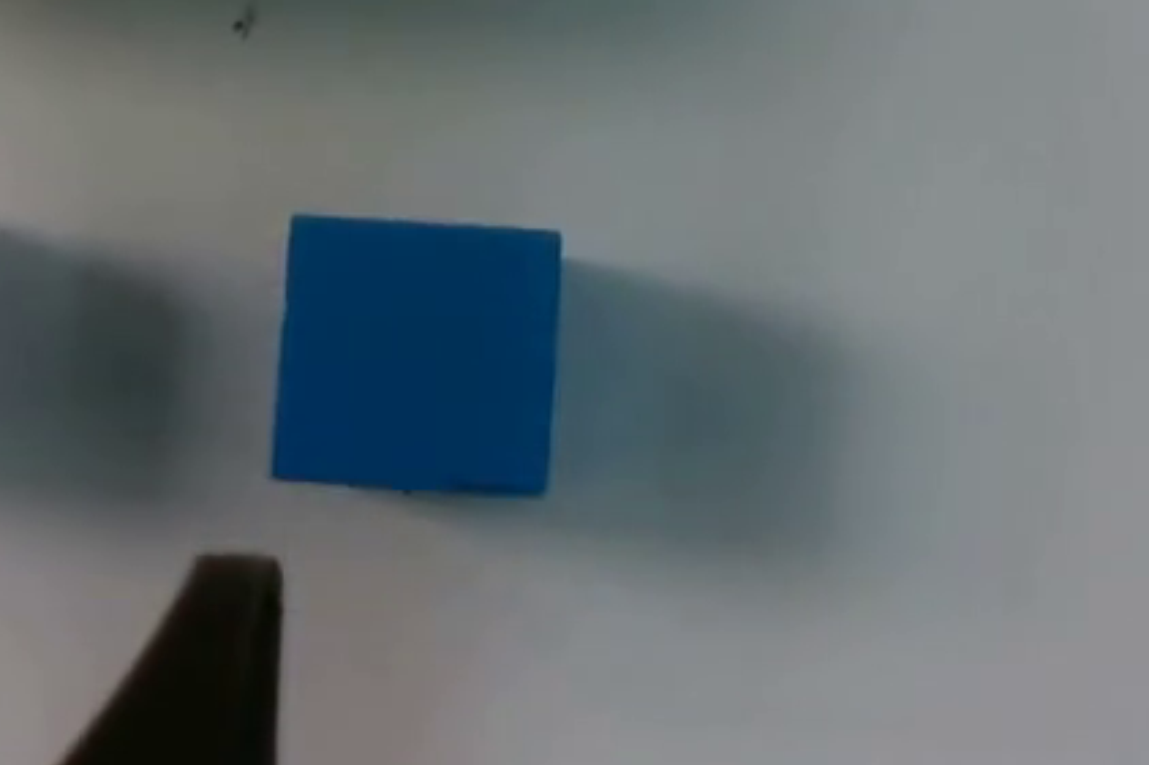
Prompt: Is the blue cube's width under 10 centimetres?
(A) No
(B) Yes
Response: B

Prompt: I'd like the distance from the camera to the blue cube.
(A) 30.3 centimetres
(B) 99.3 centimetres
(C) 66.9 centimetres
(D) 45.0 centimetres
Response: A

